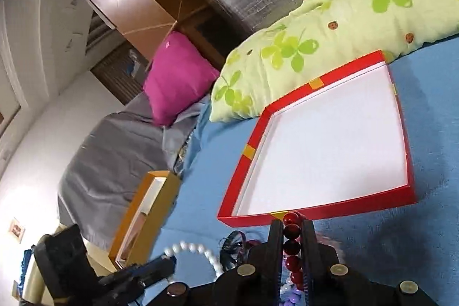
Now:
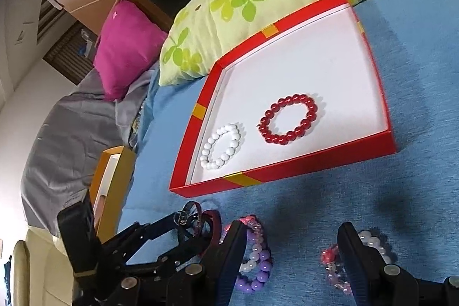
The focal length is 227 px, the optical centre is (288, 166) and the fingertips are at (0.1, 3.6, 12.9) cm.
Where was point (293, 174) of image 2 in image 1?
[329, 216]
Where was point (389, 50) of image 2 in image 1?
[418, 110]
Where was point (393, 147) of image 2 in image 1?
[413, 198]
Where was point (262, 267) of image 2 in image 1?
[295, 291]
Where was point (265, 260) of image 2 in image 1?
[298, 285]
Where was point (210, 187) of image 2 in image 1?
[256, 220]
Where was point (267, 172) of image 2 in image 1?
[308, 213]
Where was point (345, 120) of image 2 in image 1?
[375, 173]
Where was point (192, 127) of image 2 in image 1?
[241, 165]
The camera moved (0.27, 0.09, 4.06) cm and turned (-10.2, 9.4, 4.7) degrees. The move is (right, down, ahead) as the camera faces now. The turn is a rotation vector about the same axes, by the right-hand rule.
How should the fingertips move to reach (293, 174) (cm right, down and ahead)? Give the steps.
Same point in image 1: (329, 216)
Lens distortion: small
With the camera's turn undone = (329, 216) rotated by (10.2, -9.4, -4.7) degrees = (293, 172)
Parallax in y = 172 - 174 = -2 px, too small to triangulate
Depth ≈ 19.7 cm
Right of the camera = (x - centre x) × depth / focal length = (293 - 288) × 19.7 / 227 = 0.4 cm
Down from the camera = (y - centre y) × depth / focal length = (174 - 166) × 19.7 / 227 = 0.7 cm
Offset = (right, down, depth) - fingertips = (0.4, 0.7, 19.7) - (0.1, 3.6, 12.9) = (0.3, -2.9, 6.8) cm
Between the fingers? no
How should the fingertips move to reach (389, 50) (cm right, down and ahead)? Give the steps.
Same point in image 1: (418, 110)
Lens distortion: too large to triangulate
Depth ≈ 20.1 cm
Right of the camera ≈ 10.8 cm
Down from the camera ≈ -12.4 cm
Offset = (right, down, depth) - fingertips = (10.8, -12.4, 20.1) - (0.1, 3.6, 12.9) = (10.7, -16.0, 7.2) cm
Between the fingers? no
